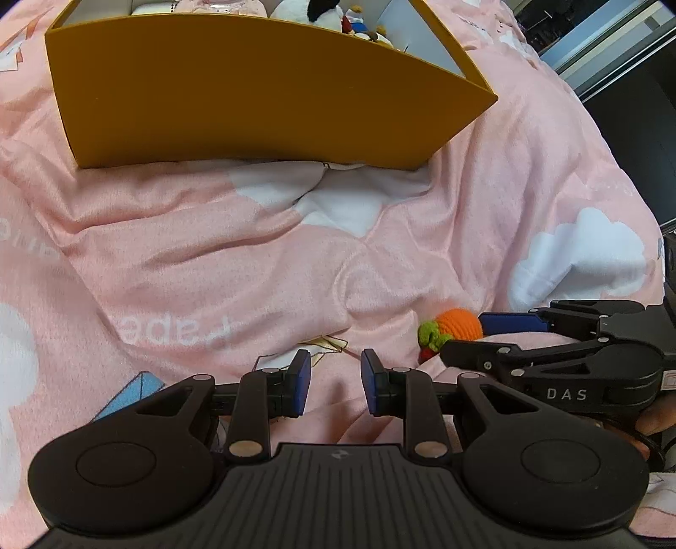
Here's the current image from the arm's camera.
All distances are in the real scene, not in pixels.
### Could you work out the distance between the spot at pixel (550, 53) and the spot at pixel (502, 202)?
Straight-line distance, the spot at pixel (550, 53) to the spot at pixel (502, 202): 359.9 cm.

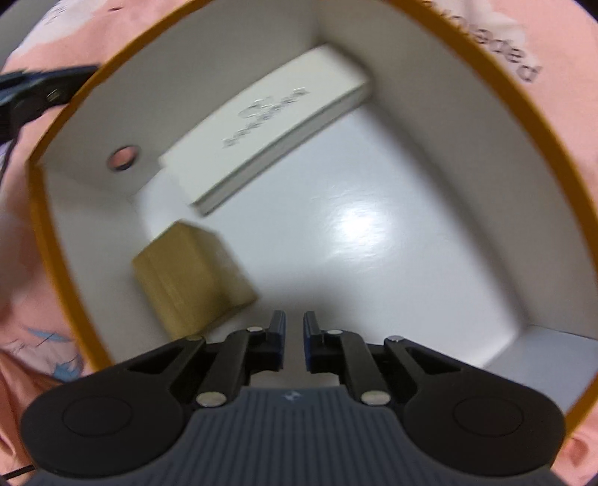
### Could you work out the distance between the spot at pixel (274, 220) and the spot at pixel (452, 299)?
Straight-line distance, the spot at pixel (274, 220) to the spot at pixel (452, 299): 16.6 cm.

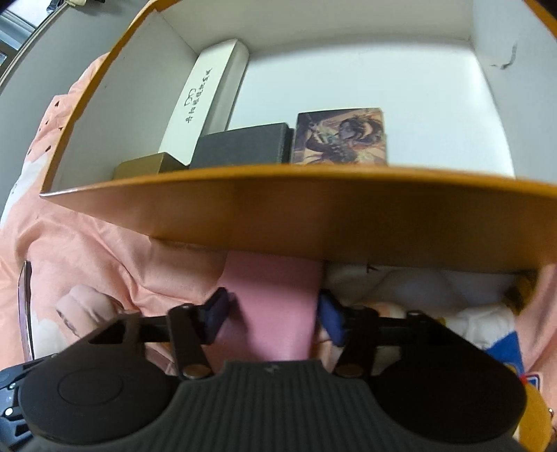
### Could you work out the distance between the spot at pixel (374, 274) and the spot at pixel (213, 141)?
Straight-line distance, the spot at pixel (374, 274) to the spot at pixel (213, 141): 13.1 cm.

